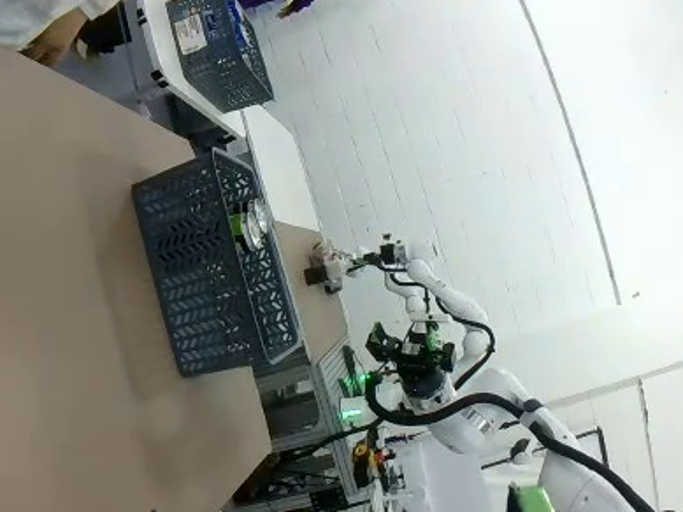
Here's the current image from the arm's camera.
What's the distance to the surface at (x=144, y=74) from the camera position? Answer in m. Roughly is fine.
1.30 metres.
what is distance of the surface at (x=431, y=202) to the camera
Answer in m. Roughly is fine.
4.14 metres.
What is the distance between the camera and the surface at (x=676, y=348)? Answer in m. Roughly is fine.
3.71 metres.
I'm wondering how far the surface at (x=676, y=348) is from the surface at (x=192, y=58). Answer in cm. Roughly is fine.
354 centimetres.
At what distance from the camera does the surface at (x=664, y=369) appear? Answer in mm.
3723 millimetres.
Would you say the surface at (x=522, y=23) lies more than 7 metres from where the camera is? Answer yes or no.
No.
